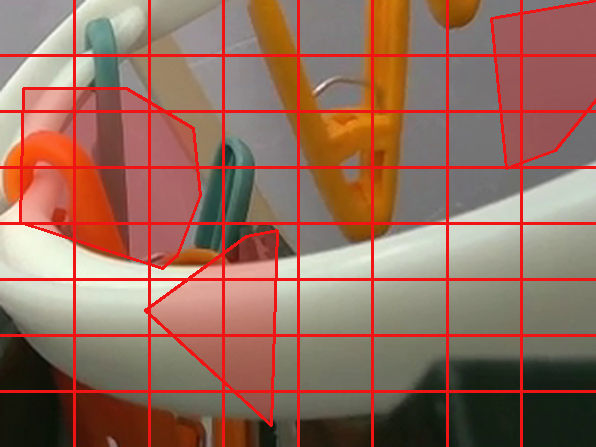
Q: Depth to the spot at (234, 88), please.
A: 638 mm
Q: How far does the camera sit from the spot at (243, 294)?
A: 76 mm
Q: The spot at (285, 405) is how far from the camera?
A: 70 mm
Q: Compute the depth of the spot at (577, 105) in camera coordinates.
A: 719 mm
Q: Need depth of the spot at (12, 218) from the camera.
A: 104 mm
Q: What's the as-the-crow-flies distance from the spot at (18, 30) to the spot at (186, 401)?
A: 557 mm
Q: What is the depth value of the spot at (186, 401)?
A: 81 mm
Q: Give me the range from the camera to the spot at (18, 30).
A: 582 mm
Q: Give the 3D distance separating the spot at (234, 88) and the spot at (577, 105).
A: 289 mm
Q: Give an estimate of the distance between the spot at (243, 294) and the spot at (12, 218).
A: 42 mm
